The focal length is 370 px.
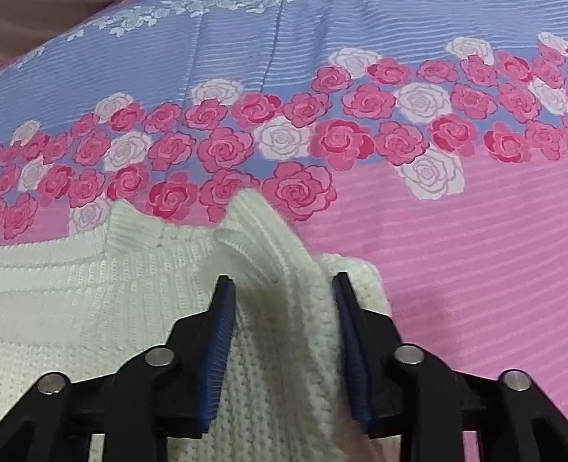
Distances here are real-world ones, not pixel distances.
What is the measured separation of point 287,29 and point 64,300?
255 millimetres

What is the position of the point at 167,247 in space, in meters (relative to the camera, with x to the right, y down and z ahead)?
(-0.052, 0.008, 0.159)

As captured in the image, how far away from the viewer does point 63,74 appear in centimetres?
29.3

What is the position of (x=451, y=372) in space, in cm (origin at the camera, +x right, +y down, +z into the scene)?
(3.8, 3.3, 7.3)

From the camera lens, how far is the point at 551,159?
16.8 cm

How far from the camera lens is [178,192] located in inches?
7.73

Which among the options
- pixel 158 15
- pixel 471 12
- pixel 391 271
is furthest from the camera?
pixel 158 15

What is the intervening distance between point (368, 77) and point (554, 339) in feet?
0.624

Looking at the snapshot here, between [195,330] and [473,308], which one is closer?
[195,330]

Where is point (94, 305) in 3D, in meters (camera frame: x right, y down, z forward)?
(-0.087, 0.036, 0.150)

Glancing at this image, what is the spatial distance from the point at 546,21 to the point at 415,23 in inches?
5.75

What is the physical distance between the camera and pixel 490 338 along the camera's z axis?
0.129 metres

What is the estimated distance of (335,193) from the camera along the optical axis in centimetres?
17.8

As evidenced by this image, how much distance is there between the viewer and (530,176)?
0.165m

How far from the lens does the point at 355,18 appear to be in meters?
0.257

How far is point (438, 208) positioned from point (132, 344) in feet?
0.491

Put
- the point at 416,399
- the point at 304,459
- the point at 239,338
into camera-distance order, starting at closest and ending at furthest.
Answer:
the point at 416,399, the point at 304,459, the point at 239,338

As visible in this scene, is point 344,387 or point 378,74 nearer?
point 344,387

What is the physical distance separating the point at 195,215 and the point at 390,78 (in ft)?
0.496

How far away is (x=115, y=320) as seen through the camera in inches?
5.60

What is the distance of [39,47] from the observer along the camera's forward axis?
31.7 centimetres

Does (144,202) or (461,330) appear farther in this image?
(144,202)
